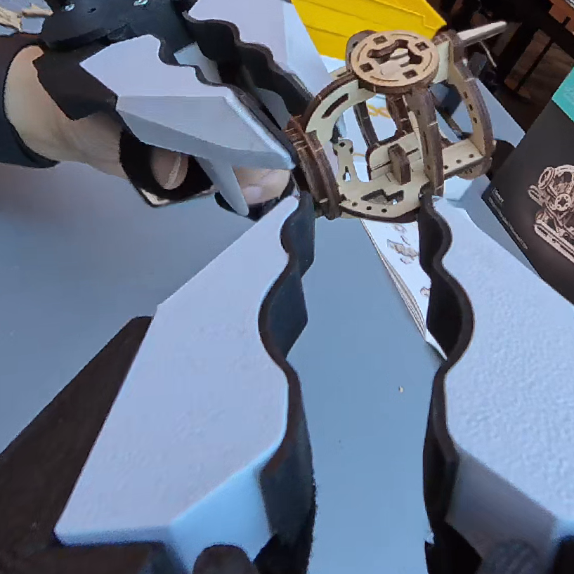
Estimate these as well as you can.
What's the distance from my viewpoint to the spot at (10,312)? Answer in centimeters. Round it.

The camera is 32 centimeters from the spot at (10,312).

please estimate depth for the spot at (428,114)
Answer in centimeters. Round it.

I'd estimate 13 centimeters.

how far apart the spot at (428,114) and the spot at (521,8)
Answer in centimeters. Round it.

Looks like 244 centimeters.

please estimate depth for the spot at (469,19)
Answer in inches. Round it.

113 inches, roughly.

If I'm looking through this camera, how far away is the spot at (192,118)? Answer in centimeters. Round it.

Its depth is about 16 centimeters.

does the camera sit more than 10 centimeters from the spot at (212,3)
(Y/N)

Y

